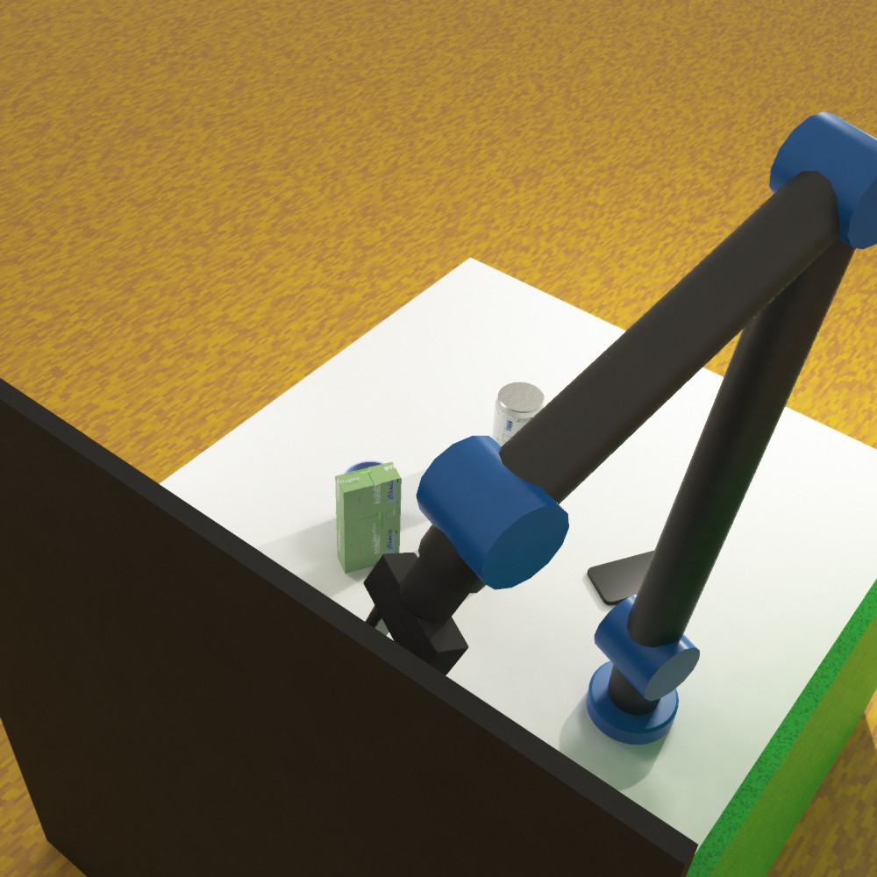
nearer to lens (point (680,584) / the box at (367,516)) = Point (680,584).
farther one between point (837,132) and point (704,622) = Point (704,622).
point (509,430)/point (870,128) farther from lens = Point (870,128).
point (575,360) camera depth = 2.2 m.
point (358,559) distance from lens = 1.8 m.
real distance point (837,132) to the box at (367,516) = 0.9 m.
